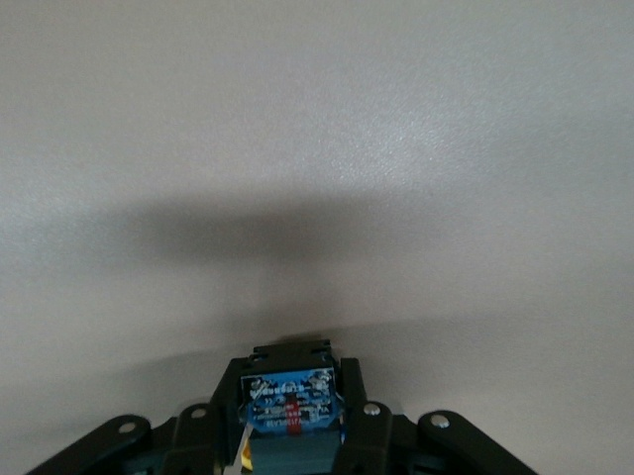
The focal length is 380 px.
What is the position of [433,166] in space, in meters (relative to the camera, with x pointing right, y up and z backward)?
(0.047, 0.030, -0.158)

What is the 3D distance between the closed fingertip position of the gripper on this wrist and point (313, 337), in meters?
0.019

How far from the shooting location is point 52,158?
0.516ft

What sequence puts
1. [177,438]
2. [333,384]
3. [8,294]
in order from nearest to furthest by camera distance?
[177,438] → [333,384] → [8,294]

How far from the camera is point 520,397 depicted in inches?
6.72

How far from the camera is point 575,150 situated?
0.157 meters

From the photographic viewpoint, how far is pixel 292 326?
16.7 cm

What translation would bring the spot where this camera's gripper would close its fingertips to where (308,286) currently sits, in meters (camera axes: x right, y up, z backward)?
(0.006, 0.039, -0.001)

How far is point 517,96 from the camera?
0.154 metres

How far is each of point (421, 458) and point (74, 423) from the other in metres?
0.157

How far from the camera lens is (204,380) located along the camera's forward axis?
17.0 cm

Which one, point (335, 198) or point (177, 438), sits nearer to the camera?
point (177, 438)

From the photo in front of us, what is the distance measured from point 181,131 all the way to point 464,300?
0.138m

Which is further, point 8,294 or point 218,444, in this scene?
point 8,294

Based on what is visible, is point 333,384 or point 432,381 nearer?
point 333,384

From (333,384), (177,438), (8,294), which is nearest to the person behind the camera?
(177,438)

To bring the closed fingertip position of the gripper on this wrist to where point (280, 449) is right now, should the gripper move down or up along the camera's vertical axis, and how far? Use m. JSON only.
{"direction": "down", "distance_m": 0.019}

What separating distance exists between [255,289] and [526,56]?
0.146m

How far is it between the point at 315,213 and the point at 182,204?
0.182 feet

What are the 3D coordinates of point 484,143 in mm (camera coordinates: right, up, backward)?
(68, 39, -156)

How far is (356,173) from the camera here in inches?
6.22

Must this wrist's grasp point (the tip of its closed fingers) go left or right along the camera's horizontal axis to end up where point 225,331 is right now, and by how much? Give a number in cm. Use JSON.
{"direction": "left", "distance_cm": 3.0}

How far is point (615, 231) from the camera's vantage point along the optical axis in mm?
161

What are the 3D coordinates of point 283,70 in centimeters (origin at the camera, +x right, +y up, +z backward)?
(-1.4, 6.7, -15.3)

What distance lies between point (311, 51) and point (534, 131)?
0.315 ft

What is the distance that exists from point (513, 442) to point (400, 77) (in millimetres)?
169

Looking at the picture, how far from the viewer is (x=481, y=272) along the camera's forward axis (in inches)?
6.43
